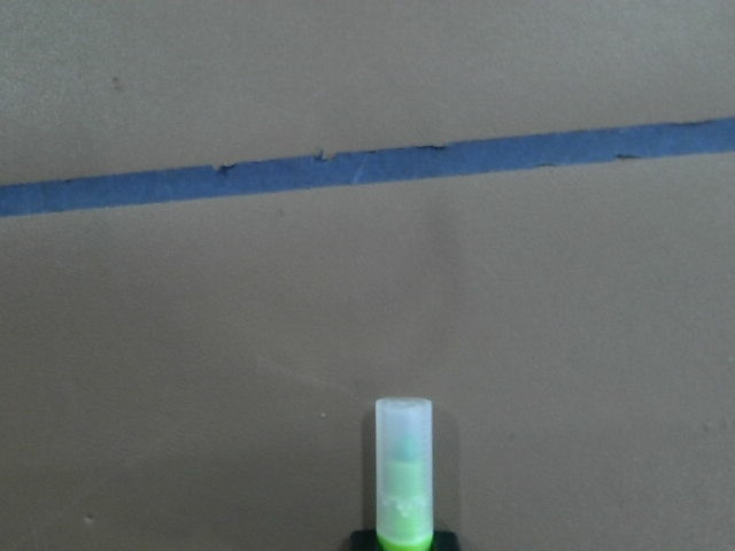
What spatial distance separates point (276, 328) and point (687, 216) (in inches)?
4.83

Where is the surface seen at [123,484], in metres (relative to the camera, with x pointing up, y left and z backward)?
(-0.061, 0.072, -0.156)

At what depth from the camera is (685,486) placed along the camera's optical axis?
14.9 cm

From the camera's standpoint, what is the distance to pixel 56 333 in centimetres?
15.9

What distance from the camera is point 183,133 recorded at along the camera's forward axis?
160 mm

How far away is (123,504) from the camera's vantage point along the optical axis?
15.6 centimetres

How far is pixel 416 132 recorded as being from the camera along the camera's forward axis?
0.157 meters

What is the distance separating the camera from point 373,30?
159 mm

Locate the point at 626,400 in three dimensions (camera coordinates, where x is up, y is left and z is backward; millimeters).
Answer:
(-34, -73, -151)

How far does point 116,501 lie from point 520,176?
5.97 inches

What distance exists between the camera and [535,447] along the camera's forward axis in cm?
15.1

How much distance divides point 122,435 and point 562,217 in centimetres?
14.3

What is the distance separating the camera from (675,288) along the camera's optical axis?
152 mm

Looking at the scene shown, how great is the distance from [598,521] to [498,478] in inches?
1.18

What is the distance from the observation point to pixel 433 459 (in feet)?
0.501

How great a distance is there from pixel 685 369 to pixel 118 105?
0.183 metres

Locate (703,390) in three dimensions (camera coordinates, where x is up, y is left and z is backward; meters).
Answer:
(-0.032, -0.094, -0.150)

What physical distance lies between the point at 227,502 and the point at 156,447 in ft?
0.086
